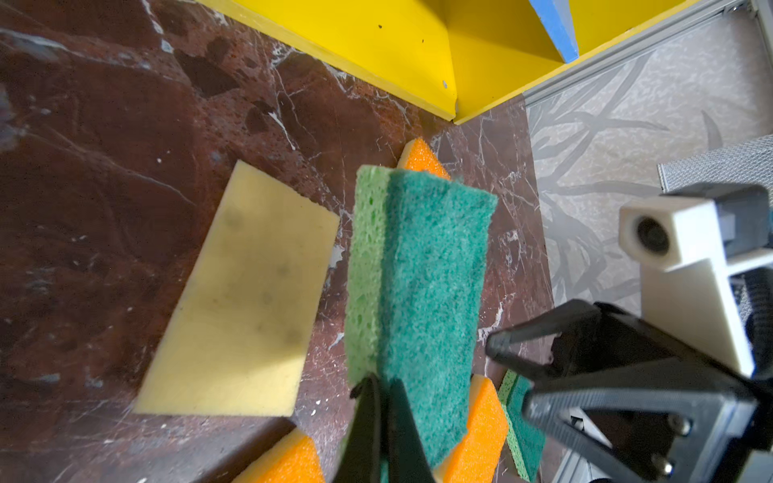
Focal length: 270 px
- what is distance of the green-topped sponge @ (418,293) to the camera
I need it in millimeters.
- It's 98 millimeters away.
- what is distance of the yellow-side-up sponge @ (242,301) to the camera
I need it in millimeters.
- It's 143 millimeters away.
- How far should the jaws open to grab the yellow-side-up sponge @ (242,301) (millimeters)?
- 71 millimeters or so.
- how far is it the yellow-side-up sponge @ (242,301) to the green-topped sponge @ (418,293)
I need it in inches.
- It comes to 3.9 inches.
